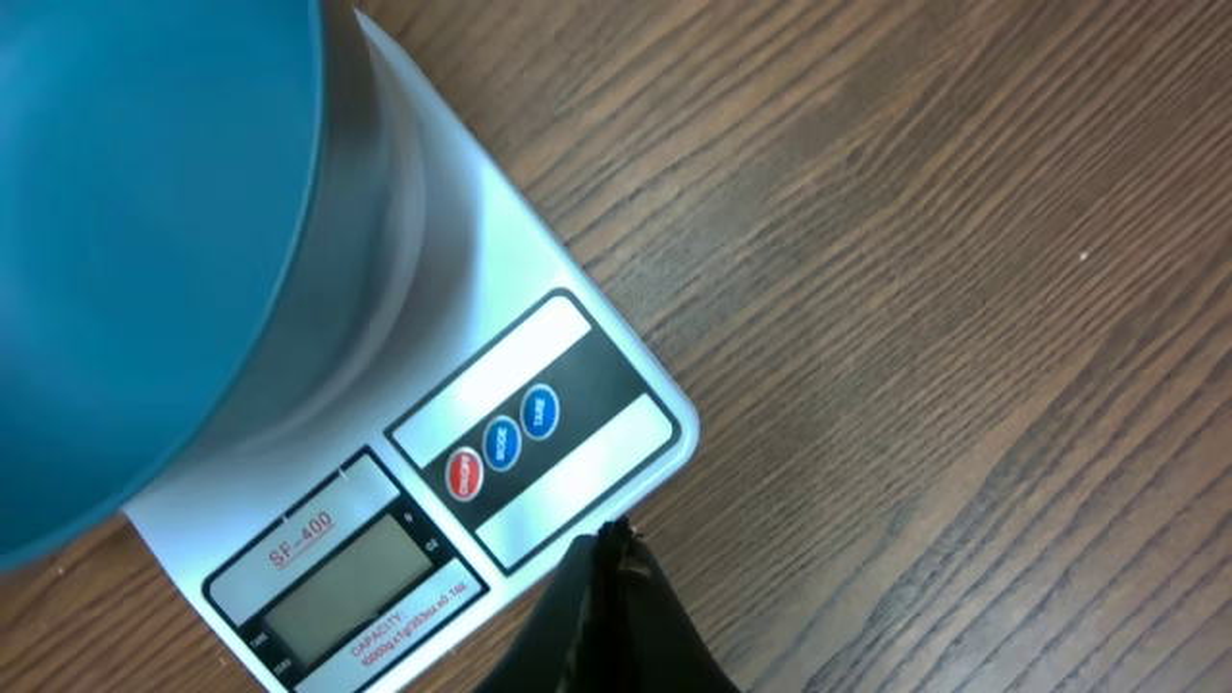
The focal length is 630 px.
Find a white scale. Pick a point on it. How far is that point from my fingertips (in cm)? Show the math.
Where the fingertips would meet: at (612, 569), depth ≈ 9.5 cm
White scale: at (349, 538), depth ≈ 18.2 cm
Ahead = object depth - fingertip depth = 18.2 - 9.5 = 8.7 cm
Right of the fingertips ≈ -7.8 cm
Down from the fingertips ≈ 2.2 cm
Total distance = √(ahead² + right² + down²) = √(8.7² + (-7.8)² + 2.2²) = 11.9 cm
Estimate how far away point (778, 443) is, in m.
0.191
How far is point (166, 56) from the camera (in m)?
0.169
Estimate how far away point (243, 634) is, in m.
0.184
